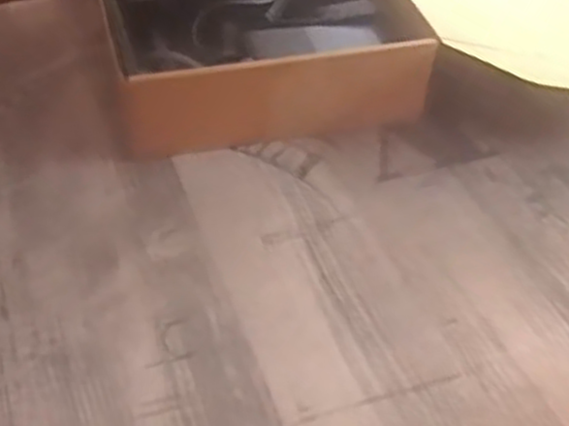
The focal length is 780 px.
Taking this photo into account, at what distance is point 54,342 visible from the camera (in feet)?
1.716

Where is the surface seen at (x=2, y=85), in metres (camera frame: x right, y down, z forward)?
(-0.270, -0.121, 0.707)

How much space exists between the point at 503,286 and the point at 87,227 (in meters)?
0.304

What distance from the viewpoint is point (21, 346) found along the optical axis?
1.693ft

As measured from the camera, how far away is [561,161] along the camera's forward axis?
67.9 cm

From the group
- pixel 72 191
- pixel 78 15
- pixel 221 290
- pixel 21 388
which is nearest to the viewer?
pixel 21 388

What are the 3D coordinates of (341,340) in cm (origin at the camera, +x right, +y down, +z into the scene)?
(3.5, 8.2, 54.4)

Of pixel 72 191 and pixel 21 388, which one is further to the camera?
pixel 72 191

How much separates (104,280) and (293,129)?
0.211 m

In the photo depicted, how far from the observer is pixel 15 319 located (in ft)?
1.737

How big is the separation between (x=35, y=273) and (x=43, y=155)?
0.129 m

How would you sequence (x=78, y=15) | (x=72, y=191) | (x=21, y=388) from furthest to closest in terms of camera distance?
1. (x=78, y=15)
2. (x=72, y=191)
3. (x=21, y=388)

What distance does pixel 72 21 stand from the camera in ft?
2.537

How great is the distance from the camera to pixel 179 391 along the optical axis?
0.507 m

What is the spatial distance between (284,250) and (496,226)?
6.41 inches

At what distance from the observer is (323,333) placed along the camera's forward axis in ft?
1.787

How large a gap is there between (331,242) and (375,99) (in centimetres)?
13.9

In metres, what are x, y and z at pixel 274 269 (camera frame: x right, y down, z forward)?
(-0.009, 0.040, 0.579)

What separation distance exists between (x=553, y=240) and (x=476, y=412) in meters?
0.168

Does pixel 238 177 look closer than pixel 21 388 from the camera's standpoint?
No

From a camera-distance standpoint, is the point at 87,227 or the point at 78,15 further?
the point at 78,15

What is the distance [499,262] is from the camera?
0.599 m

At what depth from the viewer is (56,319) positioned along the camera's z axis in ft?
1.752
